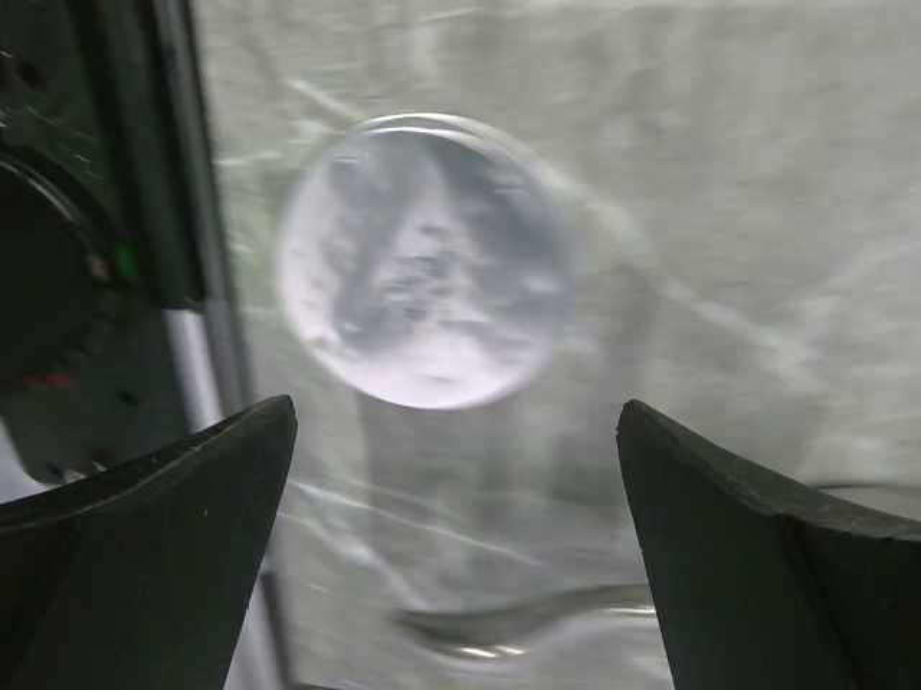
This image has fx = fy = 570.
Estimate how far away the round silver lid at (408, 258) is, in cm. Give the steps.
Real span ≈ 8.8 cm
Opposite edges: (279, 241), (572, 280)
Apparent span = √((572 − 279)² + (280 − 241)²) = 296 px
Depth = focal length × real span ÷ apparent span = 570 × 8.8 ÷ 296 = 16.9 cm
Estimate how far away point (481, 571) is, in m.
0.230
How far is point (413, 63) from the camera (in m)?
0.141
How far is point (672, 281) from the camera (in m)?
0.160
